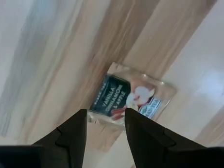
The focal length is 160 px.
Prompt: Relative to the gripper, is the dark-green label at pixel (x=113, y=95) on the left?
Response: no

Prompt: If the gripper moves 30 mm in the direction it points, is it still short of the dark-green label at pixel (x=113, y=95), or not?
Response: yes

